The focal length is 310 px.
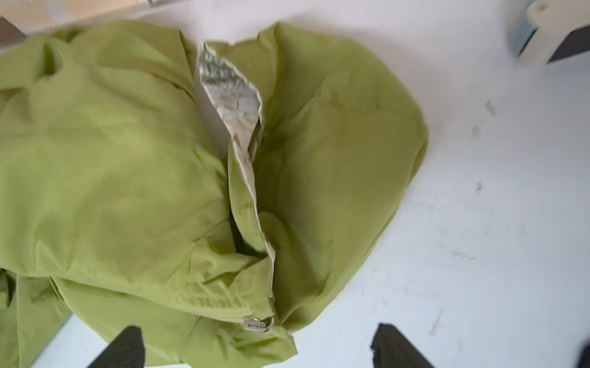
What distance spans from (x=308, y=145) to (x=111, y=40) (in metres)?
0.26

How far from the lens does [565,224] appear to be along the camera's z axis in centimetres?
25.5

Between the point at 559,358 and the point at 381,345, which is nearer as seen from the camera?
the point at 381,345

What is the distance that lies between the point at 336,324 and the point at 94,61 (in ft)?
1.10

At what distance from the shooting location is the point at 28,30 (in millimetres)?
482

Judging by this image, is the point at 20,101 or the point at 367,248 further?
the point at 20,101

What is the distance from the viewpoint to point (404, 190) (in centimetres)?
25.5

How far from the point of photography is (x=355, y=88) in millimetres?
274

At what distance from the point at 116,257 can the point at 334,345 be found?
0.19 metres

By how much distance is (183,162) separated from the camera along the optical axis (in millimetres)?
251

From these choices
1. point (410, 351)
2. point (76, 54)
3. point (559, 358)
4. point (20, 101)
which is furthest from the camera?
point (76, 54)

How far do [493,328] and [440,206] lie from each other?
89mm

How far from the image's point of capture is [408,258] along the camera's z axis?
0.27 m

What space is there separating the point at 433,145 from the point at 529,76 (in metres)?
0.09

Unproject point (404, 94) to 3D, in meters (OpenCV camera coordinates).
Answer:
(0.089, -0.070, 0.265)

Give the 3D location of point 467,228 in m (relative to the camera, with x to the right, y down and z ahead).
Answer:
(0.135, 0.033, 0.267)

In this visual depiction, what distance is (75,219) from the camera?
9.83 inches

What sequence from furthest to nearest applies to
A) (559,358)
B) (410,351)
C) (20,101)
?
1. (20,101)
2. (559,358)
3. (410,351)

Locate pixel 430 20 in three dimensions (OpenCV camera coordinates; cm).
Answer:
(13.1, -15.2, 31.5)

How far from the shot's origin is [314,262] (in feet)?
0.79

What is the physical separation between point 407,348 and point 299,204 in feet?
0.58

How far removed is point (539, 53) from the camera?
273mm

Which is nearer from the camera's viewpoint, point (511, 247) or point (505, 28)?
point (511, 247)
